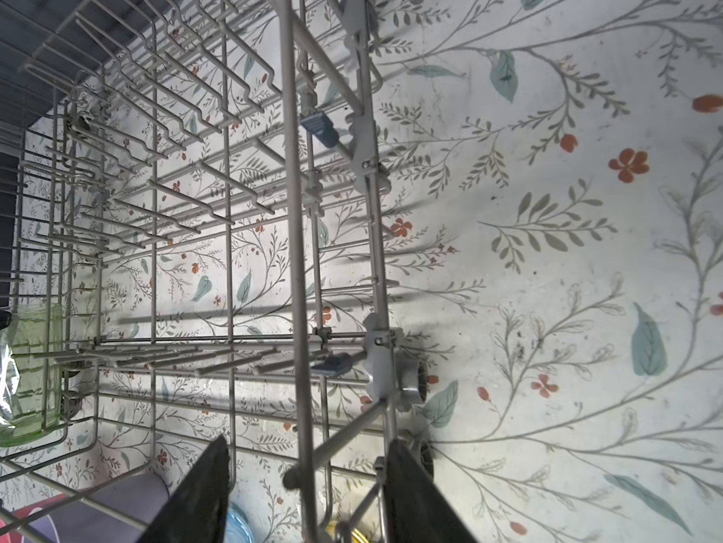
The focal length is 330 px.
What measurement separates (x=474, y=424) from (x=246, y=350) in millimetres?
192

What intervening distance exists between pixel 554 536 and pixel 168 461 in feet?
1.119

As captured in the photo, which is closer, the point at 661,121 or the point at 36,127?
the point at 661,121

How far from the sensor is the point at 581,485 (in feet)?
0.653

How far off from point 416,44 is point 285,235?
0.175 meters

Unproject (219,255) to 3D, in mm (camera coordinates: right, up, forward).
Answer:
(-150, 16, 320)

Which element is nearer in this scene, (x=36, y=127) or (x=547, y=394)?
(x=547, y=394)

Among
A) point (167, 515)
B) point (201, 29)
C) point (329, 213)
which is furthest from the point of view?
point (201, 29)

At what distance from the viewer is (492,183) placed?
0.760 feet

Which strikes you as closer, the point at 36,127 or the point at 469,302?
the point at 469,302

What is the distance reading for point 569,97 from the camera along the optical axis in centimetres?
22.0

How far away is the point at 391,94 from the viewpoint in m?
0.265

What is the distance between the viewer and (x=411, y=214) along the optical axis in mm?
250

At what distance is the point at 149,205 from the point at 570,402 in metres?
0.446

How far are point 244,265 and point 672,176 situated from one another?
0.298m

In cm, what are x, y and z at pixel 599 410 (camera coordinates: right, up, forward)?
(12.6, -7.1, 20.0)

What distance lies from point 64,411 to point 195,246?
0.286 m

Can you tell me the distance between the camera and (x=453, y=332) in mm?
231

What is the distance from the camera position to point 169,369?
0.310m

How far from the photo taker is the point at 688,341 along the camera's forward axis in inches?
7.49

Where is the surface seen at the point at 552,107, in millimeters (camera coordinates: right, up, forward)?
(115, 94, 223)

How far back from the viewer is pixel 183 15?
380 mm

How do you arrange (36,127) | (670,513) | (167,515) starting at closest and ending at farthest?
(167,515) < (670,513) < (36,127)
